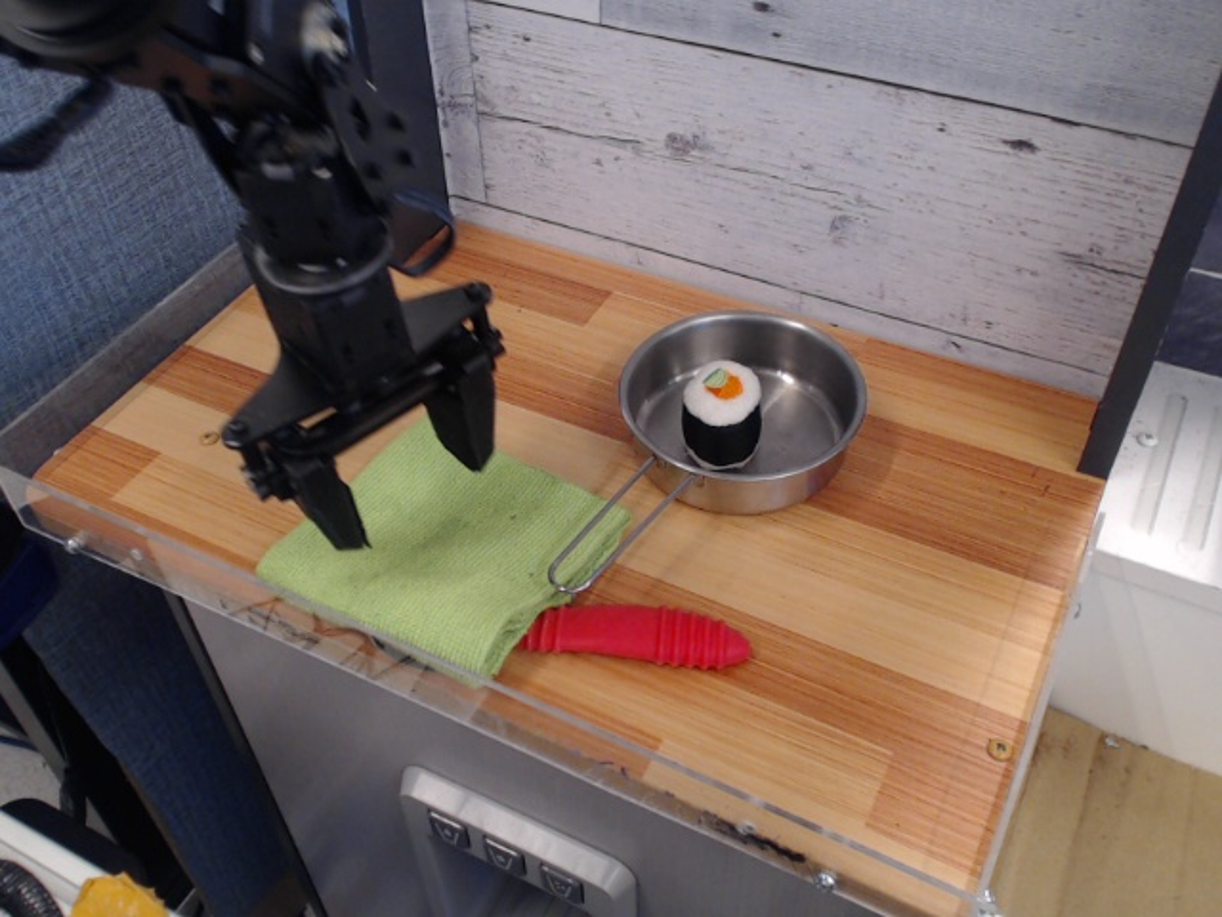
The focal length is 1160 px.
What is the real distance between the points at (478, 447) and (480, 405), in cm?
2.0
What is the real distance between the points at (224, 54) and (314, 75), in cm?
3.6
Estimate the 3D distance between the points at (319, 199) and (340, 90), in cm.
3.3
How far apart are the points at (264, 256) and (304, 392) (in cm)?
4.7
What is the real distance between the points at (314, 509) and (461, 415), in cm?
6.3
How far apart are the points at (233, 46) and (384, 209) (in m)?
0.080
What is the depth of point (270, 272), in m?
0.343
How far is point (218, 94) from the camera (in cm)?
27.9
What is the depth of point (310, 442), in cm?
38.4
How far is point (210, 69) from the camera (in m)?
0.257
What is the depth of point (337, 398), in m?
0.370
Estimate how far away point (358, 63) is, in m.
0.312
